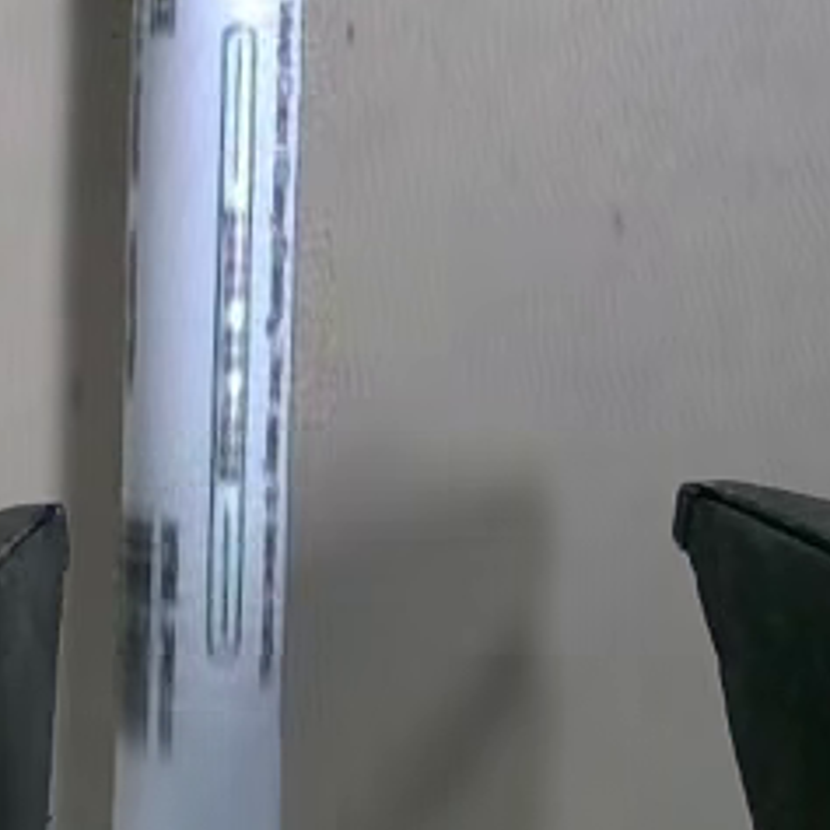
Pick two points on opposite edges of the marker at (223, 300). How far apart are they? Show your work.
Actual span ≈ 1.4 cm
Endpoints: (128, 298), (292, 302)
Apparent span = √((292 - 128)² + (302 - 298)²) = 164 px
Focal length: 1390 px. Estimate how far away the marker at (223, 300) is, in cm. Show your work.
Depth = focal length · actual span / apparent span = 1390 · 1.4 / 164 = 11.9 cm
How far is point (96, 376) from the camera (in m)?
0.124
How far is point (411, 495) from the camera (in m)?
0.127
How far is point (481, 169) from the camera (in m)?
0.125
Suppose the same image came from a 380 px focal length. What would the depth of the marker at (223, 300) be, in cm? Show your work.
Depth = focal length · actual span / apparent span = 380 · 1.4 / 164 = 3.2 cm
